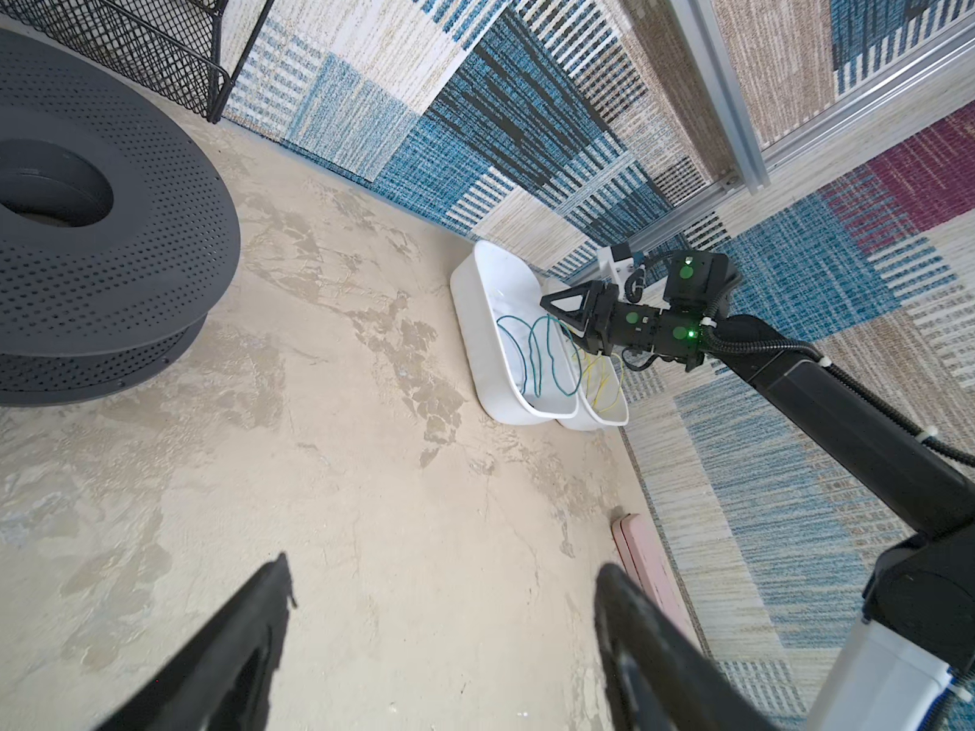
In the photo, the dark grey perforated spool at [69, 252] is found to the left of the gripper.
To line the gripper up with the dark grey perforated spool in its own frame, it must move 3.4 centimetres up.
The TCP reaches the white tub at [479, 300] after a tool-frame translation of 5.2 centimetres right, 8.6 centimetres down and 42.3 centimetres forward.
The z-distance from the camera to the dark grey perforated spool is 22.2 centimetres.
